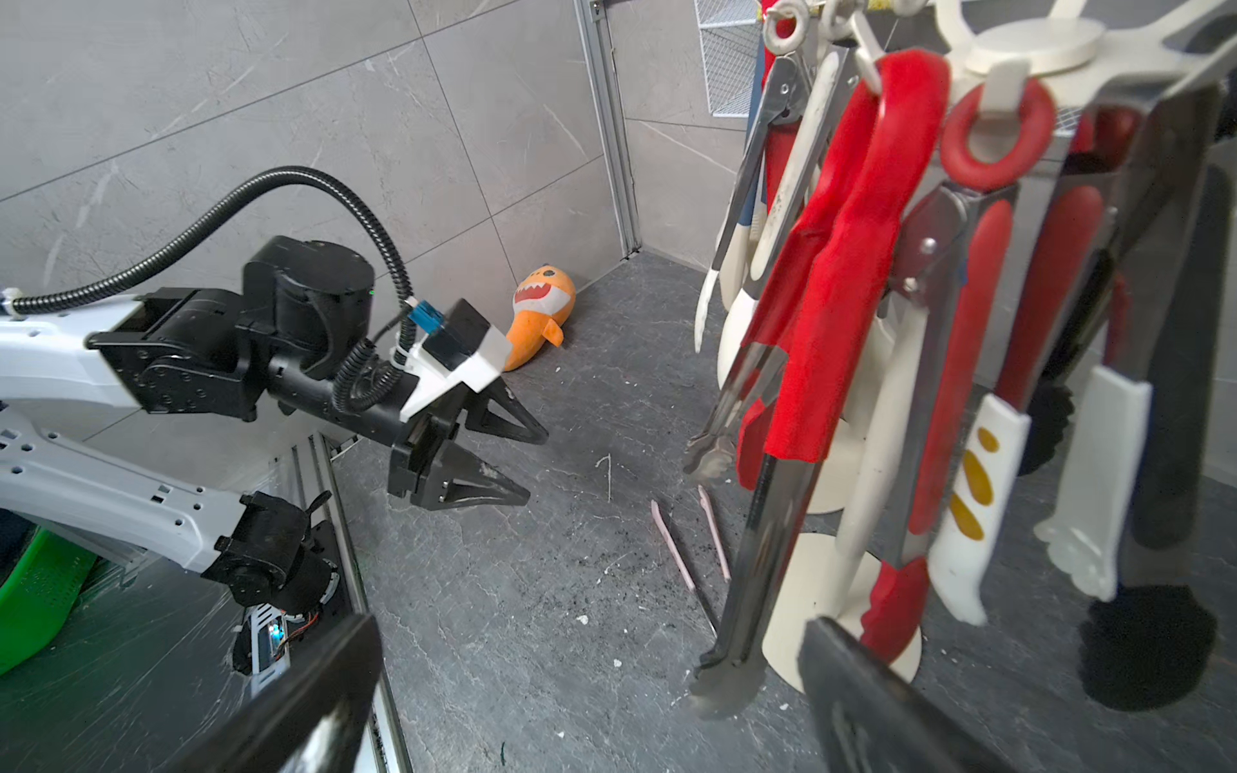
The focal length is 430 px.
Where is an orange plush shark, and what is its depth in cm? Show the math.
Pixel: (543, 301)
Edge pixels: (535, 353), (549, 265)
Size in the image = √((549 − 535)² + (353 − 265)²) = 89 px
Physical size ≈ 14.9 cm
Depth = focal length × physical size ÷ size in the image = 430 × 14.9 ÷ 89 = 72.0 cm
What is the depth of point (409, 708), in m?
0.427
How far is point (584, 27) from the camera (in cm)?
72.7
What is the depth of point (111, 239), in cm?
52.5
